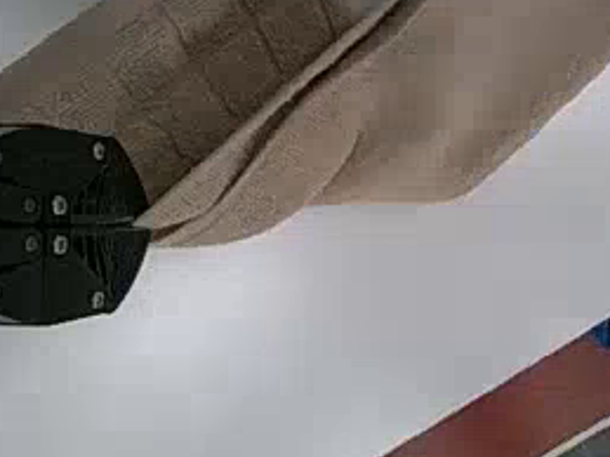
100 millimetres: is pixel (x=589, y=88) farther than that from the camera? (Y/N)

Y

As seen in the photo, which lies farther from the camera: pixel (x=498, y=451) or pixel (x=319, y=170)?

Pixel (x=498, y=451)

Tell me the distance between the camera and pixel (x=512, y=335). [millimeters]

441 millimetres

Which of these two is further from the camera: pixel (x=500, y=182), pixel (x=599, y=453)?

Pixel (x=599, y=453)

Length of the straight line joining pixel (x=589, y=88) and pixel (x=599, y=453) in millimeters?

3137 millimetres

